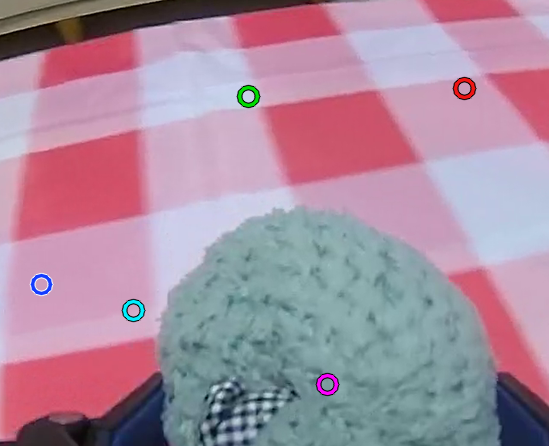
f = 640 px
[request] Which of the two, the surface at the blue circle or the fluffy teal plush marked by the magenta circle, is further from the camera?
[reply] surface at the blue circle
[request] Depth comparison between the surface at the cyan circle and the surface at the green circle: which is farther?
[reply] surface at the green circle
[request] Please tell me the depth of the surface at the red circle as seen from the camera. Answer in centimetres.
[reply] 25.9
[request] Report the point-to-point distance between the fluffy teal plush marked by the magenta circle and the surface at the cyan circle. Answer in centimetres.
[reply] 9.5
